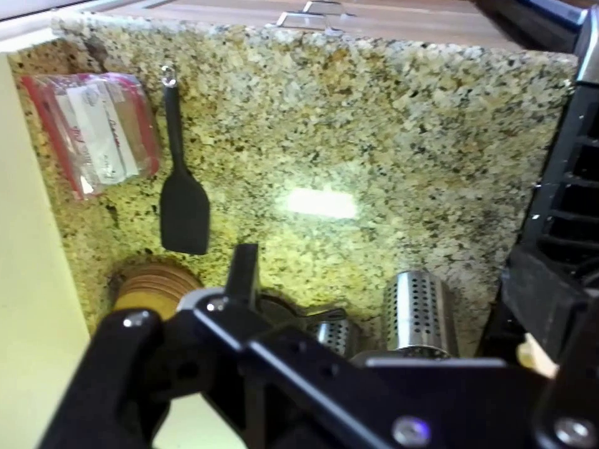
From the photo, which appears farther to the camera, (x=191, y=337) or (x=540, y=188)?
(x=540, y=188)

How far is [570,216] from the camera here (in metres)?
0.689

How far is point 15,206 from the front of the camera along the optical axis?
68.1 cm

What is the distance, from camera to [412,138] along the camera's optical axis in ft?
2.272

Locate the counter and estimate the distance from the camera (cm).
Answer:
[415,125], 68.2 cm

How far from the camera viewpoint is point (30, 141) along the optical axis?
0.696 m

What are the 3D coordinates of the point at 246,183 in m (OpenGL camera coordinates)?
(-0.090, 0.071, -0.786)

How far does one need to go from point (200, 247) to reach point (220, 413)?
771 millimetres

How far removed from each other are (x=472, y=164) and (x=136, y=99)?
525mm

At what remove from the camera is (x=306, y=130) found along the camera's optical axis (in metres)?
0.716

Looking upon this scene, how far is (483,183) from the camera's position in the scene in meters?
0.710

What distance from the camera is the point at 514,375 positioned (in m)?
0.095

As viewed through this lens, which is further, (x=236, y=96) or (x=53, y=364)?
(x=53, y=364)

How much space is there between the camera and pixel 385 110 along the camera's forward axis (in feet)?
2.225

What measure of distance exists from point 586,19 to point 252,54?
1.486 feet

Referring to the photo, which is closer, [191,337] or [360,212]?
[191,337]

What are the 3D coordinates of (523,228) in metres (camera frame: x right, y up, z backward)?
(0.360, -0.007, -0.735)
